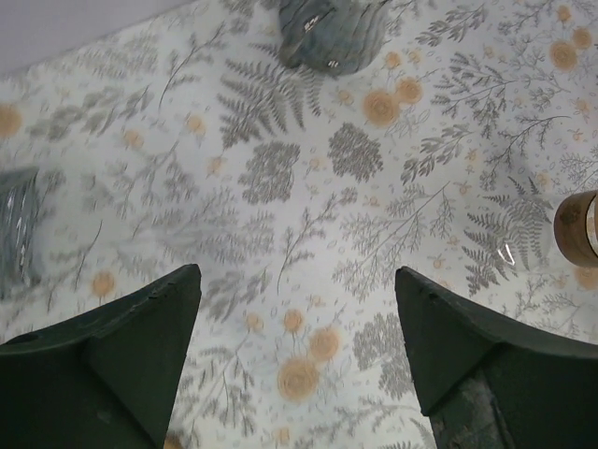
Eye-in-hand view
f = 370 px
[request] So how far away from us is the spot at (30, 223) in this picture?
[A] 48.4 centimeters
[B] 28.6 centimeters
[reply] B
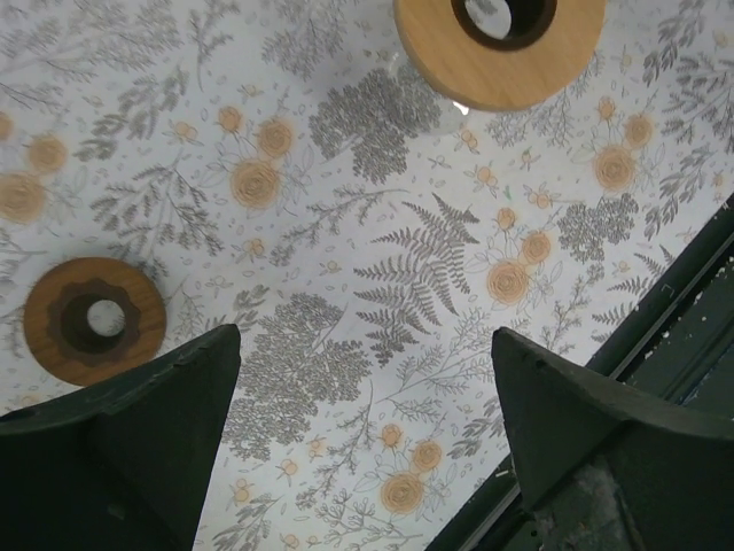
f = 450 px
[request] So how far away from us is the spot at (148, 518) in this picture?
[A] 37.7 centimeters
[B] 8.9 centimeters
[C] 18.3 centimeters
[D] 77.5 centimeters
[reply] B
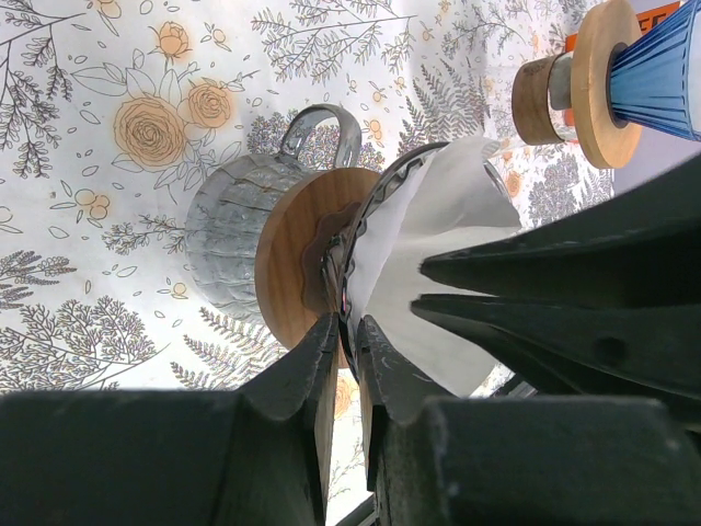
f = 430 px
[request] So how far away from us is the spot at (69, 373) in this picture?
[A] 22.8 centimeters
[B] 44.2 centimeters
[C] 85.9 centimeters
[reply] A
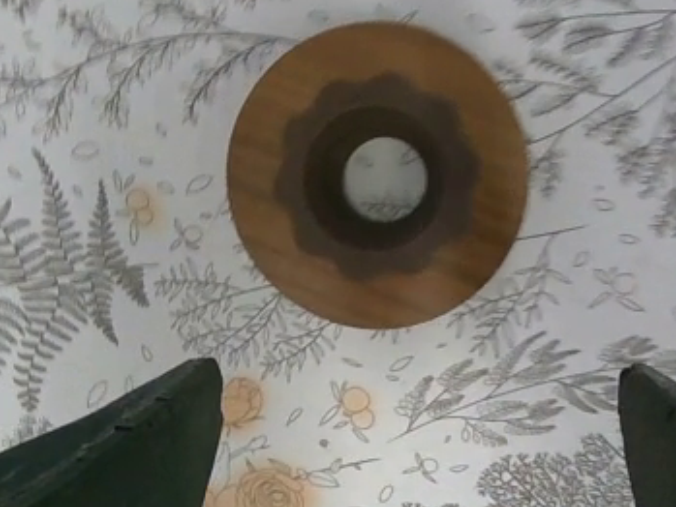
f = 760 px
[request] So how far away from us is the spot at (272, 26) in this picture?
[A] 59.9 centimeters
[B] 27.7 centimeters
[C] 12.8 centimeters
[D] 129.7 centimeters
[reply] B
